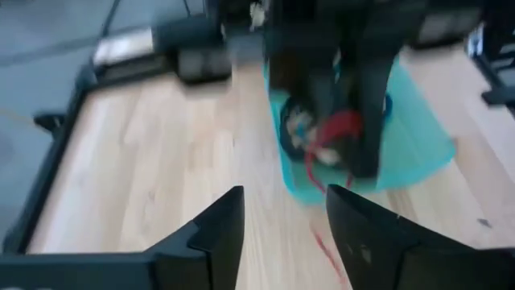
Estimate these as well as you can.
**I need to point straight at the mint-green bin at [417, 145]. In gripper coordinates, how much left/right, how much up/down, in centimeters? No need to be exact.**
right by 20cm; down by 6cm

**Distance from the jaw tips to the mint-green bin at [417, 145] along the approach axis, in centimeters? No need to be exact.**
roughly 23cm

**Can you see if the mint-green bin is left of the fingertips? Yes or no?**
no

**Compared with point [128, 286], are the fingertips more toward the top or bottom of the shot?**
top

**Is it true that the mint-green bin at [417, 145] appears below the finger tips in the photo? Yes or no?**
no

